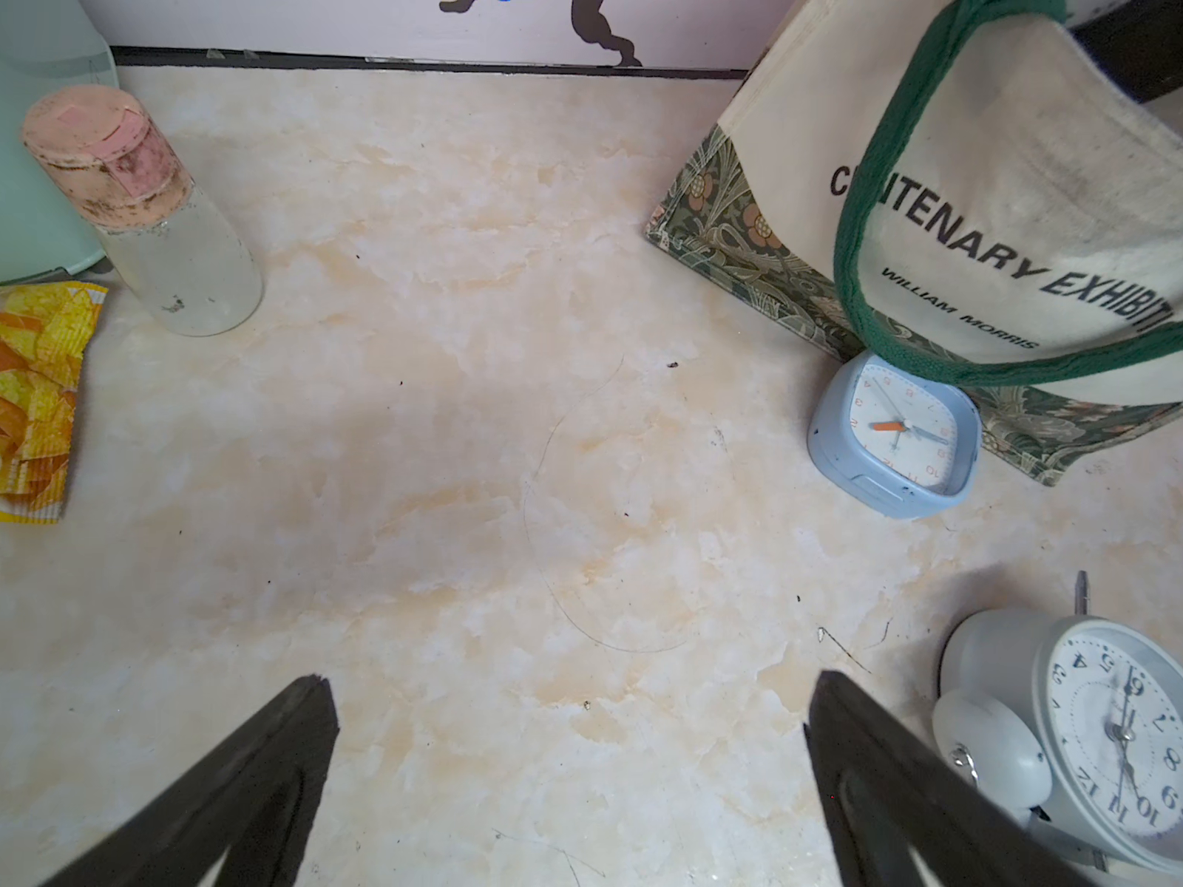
Looking at this photo, what's the depth of the white twin-bell clock at (1124, 729) in centimetres? Answer in JSON.
=> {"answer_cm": 24.8}
What is the depth value of the pink-capped bottle in centimetres? Answer in JSON.
=> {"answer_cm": 23.3}
Which has the larger distance to the camera, the blue square clock at (895, 433) or the cream canvas bag? Answer in JSON.
=> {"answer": "blue square clock"}
If you stretched a string from the blue square clock at (895, 433) straight to the white twin-bell clock at (1124, 729), how long would it be in centimetres? Answer in JSON.
=> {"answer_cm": 17.0}
I'm curious how wide the pink-capped bottle is. In centimetres, please. Answer in JSON.
=> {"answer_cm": 5.0}
